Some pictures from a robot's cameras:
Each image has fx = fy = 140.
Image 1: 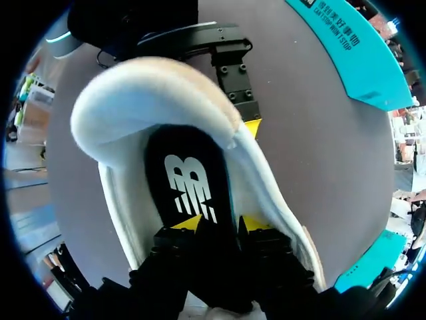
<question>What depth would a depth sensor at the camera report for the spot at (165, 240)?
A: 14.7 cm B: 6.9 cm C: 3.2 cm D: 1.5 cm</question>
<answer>B: 6.9 cm</answer>
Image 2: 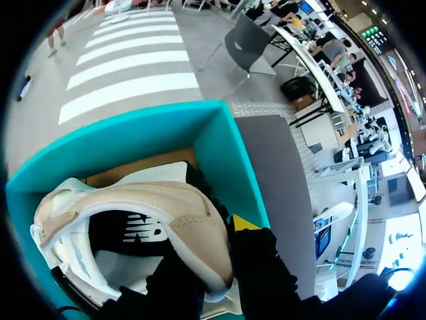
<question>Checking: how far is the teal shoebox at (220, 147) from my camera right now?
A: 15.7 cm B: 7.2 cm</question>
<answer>A: 15.7 cm</answer>
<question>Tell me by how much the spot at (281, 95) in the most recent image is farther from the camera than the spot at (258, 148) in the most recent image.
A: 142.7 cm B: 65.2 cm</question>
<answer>A: 142.7 cm</answer>
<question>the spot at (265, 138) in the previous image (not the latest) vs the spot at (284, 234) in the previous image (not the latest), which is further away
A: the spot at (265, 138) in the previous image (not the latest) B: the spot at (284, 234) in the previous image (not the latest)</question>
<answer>A: the spot at (265, 138) in the previous image (not the latest)</answer>
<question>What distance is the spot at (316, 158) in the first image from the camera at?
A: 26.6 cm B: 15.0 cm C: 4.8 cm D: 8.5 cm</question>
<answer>B: 15.0 cm</answer>
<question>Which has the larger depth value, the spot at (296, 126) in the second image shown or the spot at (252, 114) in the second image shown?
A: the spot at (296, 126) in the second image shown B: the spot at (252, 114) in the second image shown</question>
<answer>A: the spot at (296, 126) in the second image shown</answer>
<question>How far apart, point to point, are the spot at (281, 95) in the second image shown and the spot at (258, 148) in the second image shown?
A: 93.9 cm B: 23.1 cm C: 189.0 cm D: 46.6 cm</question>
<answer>C: 189.0 cm</answer>
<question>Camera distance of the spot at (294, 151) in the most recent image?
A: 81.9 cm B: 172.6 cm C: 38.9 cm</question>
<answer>C: 38.9 cm</answer>
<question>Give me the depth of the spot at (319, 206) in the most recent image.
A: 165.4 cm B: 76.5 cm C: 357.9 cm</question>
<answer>A: 165.4 cm</answer>
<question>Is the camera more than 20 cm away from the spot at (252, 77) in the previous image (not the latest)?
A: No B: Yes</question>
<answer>A: No</answer>
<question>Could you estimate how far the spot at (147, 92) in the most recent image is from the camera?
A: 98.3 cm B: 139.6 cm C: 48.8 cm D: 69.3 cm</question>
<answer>A: 98.3 cm</answer>
